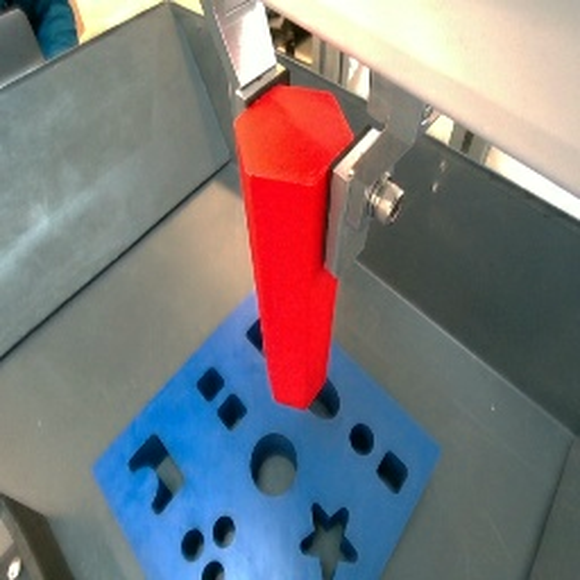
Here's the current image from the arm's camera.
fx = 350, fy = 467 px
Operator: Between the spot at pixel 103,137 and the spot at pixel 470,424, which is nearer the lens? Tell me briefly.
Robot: The spot at pixel 470,424 is the nearer one.
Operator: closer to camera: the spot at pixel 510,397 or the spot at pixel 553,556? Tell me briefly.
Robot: That's the spot at pixel 553,556.
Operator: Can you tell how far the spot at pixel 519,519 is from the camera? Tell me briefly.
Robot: Close to 13.0in.
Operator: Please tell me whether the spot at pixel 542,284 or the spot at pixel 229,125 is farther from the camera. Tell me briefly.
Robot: My answer is the spot at pixel 229,125.
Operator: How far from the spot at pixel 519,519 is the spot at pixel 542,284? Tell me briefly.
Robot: Best guess: 6.6in.
